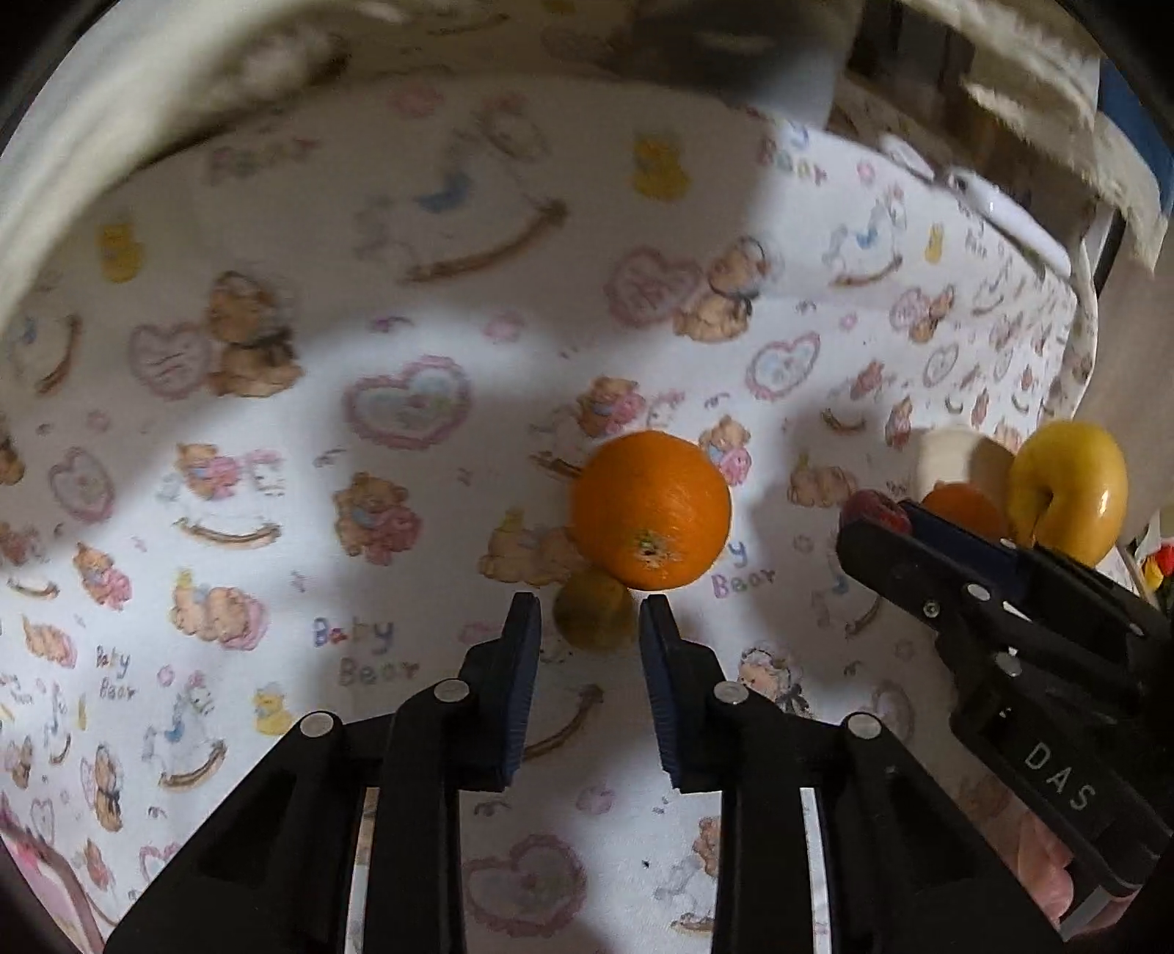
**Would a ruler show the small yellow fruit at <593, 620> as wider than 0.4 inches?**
yes

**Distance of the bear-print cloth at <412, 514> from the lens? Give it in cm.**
14.2 centimeters

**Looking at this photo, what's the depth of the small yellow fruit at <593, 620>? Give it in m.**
0.127 meters

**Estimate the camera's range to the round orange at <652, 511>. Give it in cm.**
12.6 centimeters

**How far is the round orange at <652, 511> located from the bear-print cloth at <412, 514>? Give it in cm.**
7.8 centimeters

